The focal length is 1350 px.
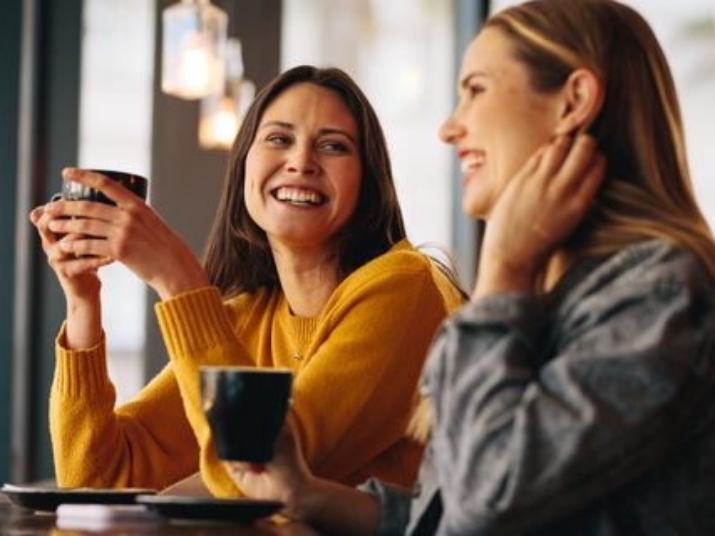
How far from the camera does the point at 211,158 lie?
4.79m

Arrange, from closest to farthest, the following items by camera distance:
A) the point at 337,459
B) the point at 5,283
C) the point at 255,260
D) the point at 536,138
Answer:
the point at 536,138 → the point at 337,459 → the point at 255,260 → the point at 5,283

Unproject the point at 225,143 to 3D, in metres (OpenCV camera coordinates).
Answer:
(-0.47, -0.44, 4.77)

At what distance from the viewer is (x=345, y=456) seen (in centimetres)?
186

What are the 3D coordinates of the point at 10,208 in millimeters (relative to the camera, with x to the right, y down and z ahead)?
(-1109, -190, 4298)

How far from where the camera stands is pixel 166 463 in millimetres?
2096

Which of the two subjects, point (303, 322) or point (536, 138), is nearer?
point (536, 138)

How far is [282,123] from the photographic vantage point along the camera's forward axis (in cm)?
213

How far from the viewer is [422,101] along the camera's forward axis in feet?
16.9

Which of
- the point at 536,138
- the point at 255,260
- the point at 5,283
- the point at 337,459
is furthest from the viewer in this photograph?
the point at 5,283

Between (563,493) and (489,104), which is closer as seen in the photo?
(563,493)

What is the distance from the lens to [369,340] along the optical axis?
1.89 meters

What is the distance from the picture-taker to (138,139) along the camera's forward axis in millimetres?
4849

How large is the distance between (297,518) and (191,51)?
276 centimetres

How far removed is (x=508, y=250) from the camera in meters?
1.31

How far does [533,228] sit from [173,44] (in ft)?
9.85

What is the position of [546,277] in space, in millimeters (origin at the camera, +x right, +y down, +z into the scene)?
(188, 9, 1357)

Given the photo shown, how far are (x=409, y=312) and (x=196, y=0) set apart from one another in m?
2.51

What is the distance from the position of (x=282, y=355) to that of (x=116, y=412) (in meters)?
0.27

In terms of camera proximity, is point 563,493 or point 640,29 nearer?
point 563,493

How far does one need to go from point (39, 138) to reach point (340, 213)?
2732mm

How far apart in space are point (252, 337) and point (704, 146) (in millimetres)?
3656

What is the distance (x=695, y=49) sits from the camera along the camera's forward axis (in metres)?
5.38
